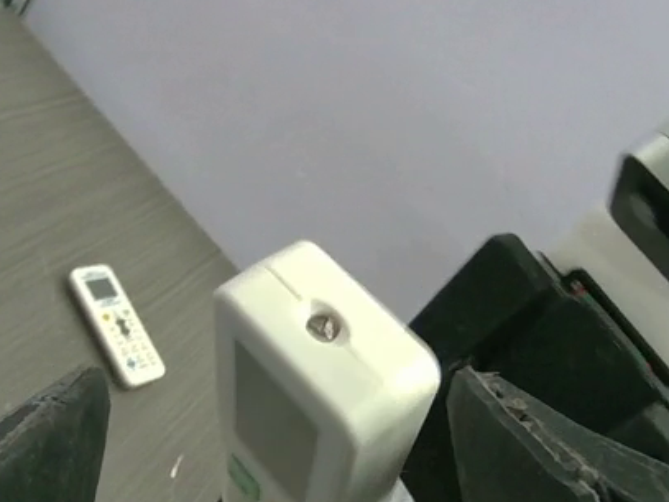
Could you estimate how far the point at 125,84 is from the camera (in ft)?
2.99

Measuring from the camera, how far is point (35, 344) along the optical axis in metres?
0.63

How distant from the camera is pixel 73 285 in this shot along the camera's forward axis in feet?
2.23

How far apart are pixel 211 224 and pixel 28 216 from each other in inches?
9.81

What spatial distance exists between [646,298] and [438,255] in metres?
0.63

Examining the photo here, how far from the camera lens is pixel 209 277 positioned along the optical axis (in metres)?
0.86

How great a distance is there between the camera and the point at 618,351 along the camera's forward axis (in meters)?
0.20

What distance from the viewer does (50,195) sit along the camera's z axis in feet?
2.47

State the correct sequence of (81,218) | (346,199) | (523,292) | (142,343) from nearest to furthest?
(523,292), (142,343), (81,218), (346,199)

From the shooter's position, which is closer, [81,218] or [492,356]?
[492,356]

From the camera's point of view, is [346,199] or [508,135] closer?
[508,135]

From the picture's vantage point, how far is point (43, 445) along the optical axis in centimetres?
10.2

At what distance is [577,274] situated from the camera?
0.742 feet

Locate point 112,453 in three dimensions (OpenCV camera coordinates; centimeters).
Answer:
(-19.9, 18.1, 61.9)

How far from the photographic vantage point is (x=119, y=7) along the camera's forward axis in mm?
892

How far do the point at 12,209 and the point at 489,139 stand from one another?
505mm

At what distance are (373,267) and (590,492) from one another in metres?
0.80

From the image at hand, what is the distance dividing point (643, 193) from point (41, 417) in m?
0.16

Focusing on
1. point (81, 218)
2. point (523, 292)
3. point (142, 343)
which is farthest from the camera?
point (81, 218)

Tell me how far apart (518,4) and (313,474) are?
2.310ft

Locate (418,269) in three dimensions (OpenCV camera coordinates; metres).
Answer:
(0.100, 0.023, 0.858)

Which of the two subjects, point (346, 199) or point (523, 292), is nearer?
point (523, 292)

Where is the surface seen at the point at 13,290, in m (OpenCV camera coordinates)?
(-0.301, 0.037, 0.650)
